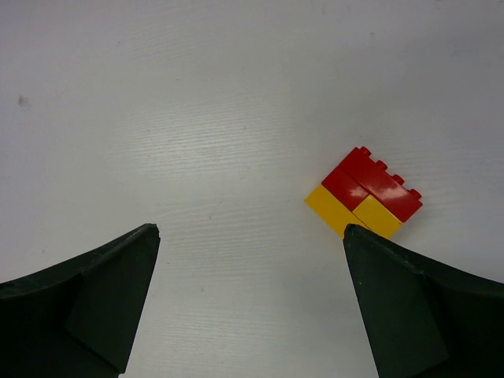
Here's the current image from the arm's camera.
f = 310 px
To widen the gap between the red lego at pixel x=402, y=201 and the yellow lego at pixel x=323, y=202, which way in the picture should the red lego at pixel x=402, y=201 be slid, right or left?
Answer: right
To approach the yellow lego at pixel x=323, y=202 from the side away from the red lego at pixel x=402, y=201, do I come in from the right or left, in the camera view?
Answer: left
